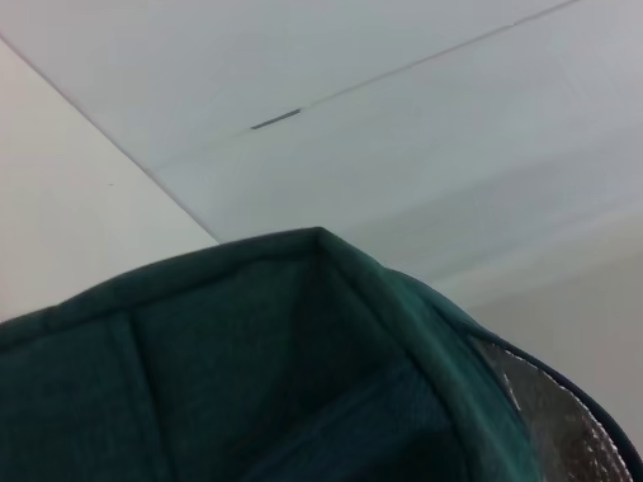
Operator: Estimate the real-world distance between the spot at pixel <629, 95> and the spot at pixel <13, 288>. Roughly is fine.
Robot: Roughly 66 cm.
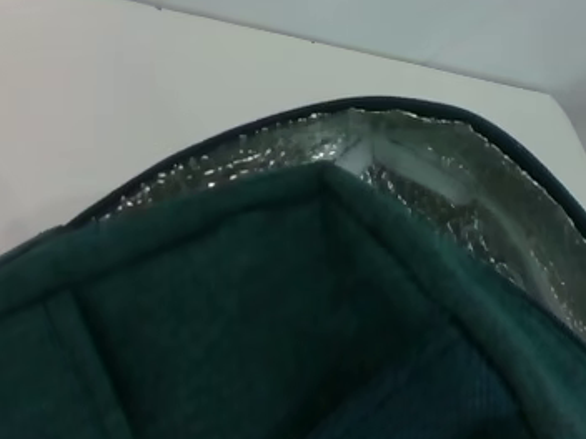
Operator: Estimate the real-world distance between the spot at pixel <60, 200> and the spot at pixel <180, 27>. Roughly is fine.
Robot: Roughly 16 cm.
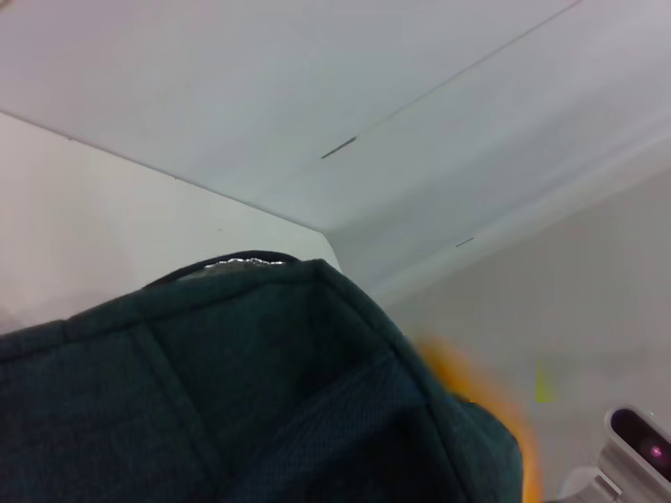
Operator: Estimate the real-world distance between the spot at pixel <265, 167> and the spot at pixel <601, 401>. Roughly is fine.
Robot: Roughly 114 cm.
